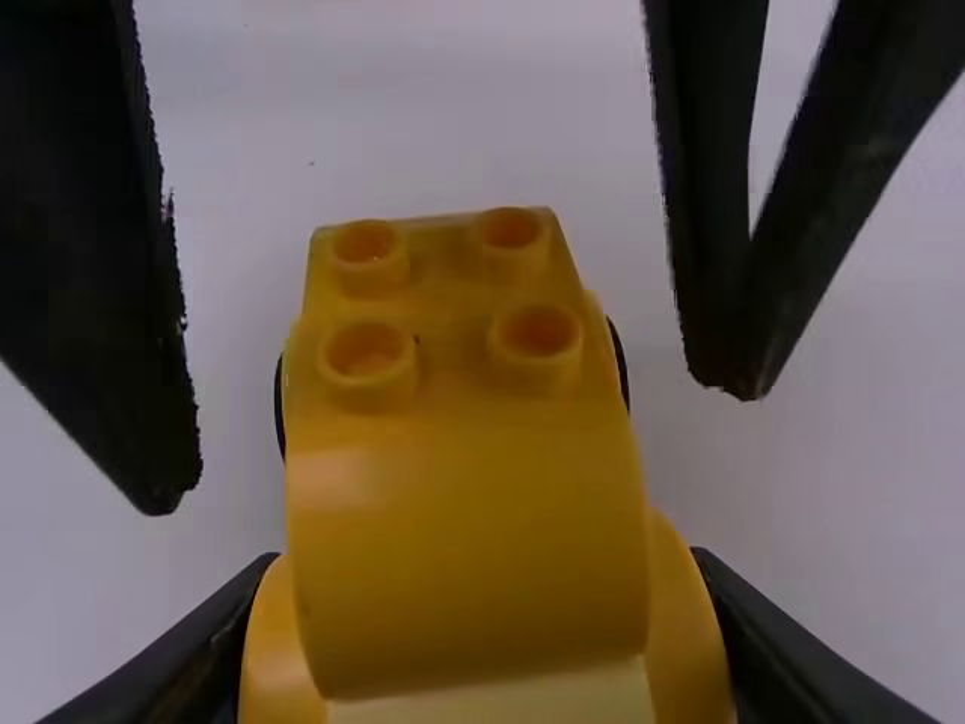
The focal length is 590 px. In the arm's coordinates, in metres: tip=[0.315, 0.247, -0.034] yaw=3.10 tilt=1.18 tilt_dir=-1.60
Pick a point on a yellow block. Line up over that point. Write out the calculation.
Yellow block: pixel (466, 528)
Going straight down, the gripper lands at: (488, 586)
Offset right in the picture ~ -0.001 m
Offset up in the picture ~ -0.012 m (as if seen from straight overhead; perspective puts the point's pixel above the landing spot)
Picture right, in the arm's axes = (cos(yaw), sin(yaw)) = (cos(3.10), sin(3.10)) = (-0.999, 0.042)
Picture up, in the arm's axes = (-sin(yaw), cos(yaw)) = (-0.042, -0.999)
Move = offset right * picture right + offset up * picture up = -0.001 * (-0.999, 0.042) + (-0.012) * (-0.042, -0.999) = (0.002, 0.012) m
Goal = tip + move = (0.315, 0.247) + (0.002, 0.012) = (0.317, 0.259) m
Distance to move = sqrt(0.002**2 + 0.012**2) = 0.012 m
Lined up to begin with (within 0.02 m)? 0.012 < 0.02, so yes
